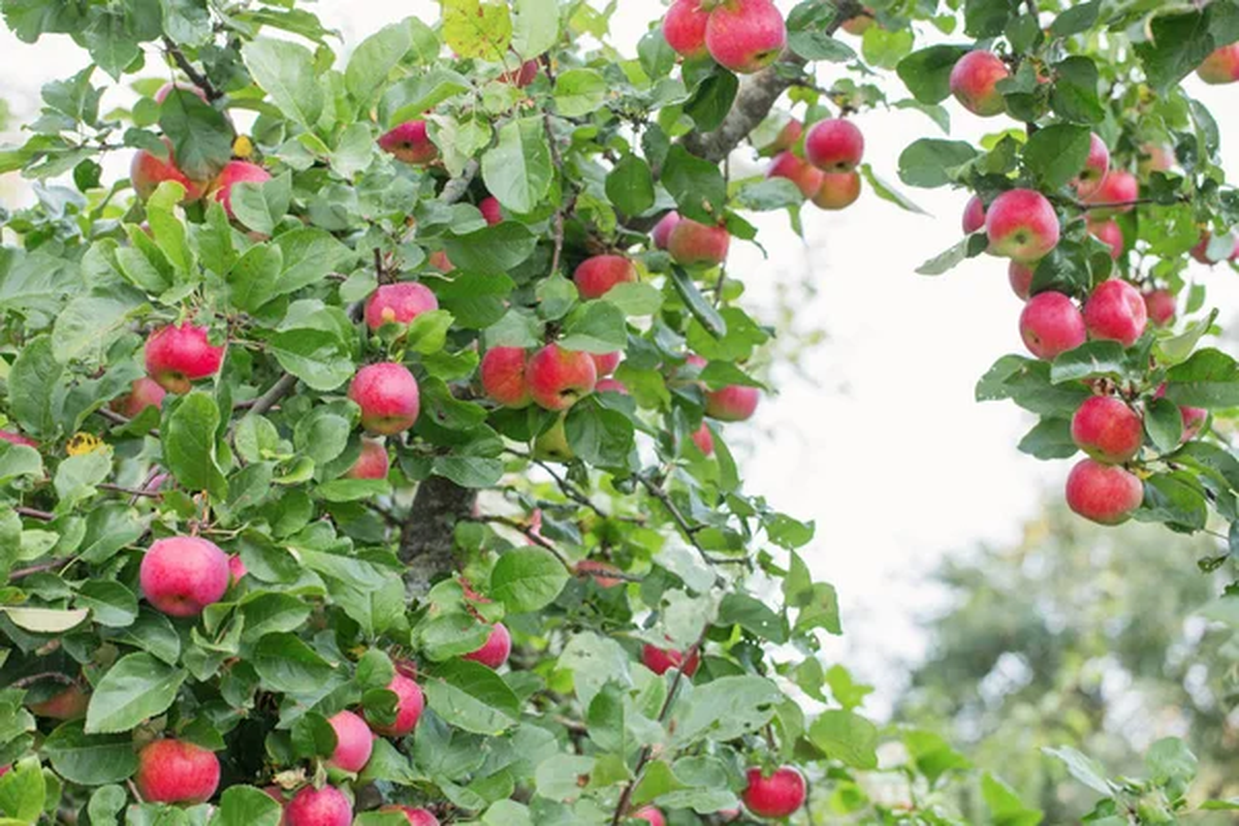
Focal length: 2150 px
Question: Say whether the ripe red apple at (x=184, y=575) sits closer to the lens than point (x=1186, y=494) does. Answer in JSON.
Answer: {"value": true}

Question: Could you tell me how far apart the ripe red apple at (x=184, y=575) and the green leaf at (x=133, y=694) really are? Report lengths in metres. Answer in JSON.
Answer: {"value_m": 0.10}

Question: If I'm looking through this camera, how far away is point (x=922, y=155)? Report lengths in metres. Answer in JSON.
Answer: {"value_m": 2.03}

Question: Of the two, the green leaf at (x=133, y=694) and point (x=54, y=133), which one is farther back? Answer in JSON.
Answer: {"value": "point (x=54, y=133)"}

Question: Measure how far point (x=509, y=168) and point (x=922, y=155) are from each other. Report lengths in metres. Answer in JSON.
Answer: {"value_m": 0.45}

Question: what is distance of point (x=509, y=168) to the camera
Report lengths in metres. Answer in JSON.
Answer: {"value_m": 1.79}

